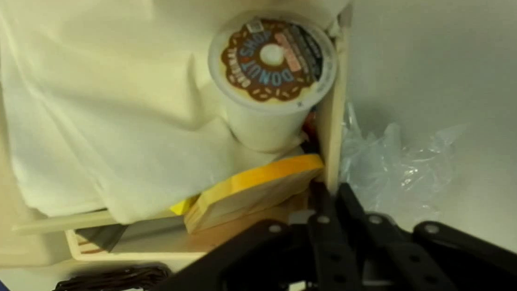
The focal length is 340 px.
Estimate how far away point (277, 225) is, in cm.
12.0
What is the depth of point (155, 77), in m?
0.172
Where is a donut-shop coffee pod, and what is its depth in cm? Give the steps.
Pixel: (271, 54)
Edges: (214, 38), (311, 107)
Size in pixels = sqrt((311 - 214)^2 + (107 - 38)^2) = 119 px
Actual size: about 5.2 cm
Depth = focal length * actual size / size in pixels = 340 * 5.2 / 119 = 14.9 cm
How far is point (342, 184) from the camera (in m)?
0.161
